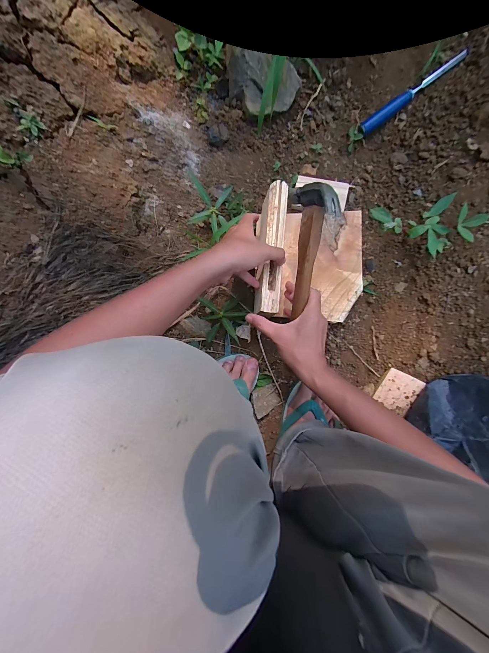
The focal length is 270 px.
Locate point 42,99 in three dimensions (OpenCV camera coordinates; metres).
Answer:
(-0.321, -0.361, 0.424)

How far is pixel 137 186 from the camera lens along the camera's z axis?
0.477 m

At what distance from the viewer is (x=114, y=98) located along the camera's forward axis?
456mm

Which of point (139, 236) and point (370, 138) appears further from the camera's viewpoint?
point (370, 138)

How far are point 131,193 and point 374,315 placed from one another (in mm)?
496

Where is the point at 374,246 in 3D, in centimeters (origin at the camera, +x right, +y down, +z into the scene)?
(24.9, -15.4, 51.2)

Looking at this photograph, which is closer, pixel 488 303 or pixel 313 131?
pixel 488 303

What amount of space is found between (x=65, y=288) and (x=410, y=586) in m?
0.514

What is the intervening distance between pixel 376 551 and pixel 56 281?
1.675 feet

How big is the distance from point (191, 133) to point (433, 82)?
0.468 metres

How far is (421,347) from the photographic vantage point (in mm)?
496

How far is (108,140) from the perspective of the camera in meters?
0.454

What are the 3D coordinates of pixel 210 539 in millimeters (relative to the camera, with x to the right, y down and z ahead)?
(-10, 61, 76)

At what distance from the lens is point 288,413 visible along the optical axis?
52.1 cm

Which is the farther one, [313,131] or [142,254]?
[313,131]

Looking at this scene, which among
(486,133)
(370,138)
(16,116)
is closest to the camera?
(16,116)

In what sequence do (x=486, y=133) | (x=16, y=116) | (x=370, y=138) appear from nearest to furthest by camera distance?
(x=16, y=116) < (x=486, y=133) < (x=370, y=138)

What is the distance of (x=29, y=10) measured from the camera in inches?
15.81

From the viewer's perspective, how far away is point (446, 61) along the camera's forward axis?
492 millimetres

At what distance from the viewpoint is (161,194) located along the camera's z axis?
50.8 cm

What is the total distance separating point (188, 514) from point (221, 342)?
0.455 m

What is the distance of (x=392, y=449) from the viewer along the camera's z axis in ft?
0.876

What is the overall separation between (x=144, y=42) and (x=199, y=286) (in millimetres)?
511
